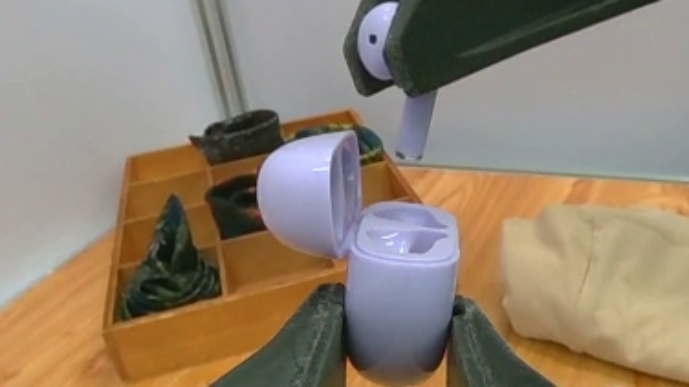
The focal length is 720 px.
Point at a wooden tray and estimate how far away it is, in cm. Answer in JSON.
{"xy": [261, 292], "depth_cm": 51.9}
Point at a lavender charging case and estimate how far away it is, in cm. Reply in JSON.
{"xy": [398, 246], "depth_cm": 12.8}
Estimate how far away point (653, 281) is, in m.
0.485
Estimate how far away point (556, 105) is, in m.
0.789
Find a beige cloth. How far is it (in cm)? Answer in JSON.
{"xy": [655, 292], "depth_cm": 47.8}
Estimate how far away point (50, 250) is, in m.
0.722
